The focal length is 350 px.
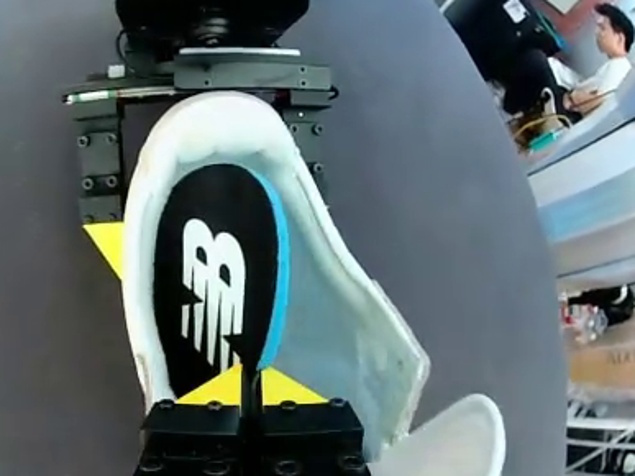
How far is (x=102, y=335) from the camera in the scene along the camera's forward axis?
0.535 ft

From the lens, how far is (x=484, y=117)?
1.182ft

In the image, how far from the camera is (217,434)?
7.0 centimetres

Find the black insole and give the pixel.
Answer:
[214,268]

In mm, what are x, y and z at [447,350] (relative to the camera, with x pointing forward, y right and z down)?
(256, 107, 88)

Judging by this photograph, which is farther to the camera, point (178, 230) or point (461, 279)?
point (461, 279)

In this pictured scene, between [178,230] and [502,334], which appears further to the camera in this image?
[502,334]

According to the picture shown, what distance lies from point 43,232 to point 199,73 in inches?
5.29

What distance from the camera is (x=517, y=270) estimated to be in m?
0.318

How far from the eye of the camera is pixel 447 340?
25.8cm

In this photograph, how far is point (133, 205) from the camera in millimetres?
109

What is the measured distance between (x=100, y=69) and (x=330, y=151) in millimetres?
185

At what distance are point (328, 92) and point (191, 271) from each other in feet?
0.355

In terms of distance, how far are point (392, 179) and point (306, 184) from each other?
0.516 ft

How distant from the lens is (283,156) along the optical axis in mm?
125

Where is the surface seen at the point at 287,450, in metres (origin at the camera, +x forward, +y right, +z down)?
(0.071, -0.005, 0.050)

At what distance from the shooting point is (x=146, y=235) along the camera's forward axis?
113mm

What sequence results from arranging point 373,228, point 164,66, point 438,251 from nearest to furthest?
point 164,66, point 373,228, point 438,251
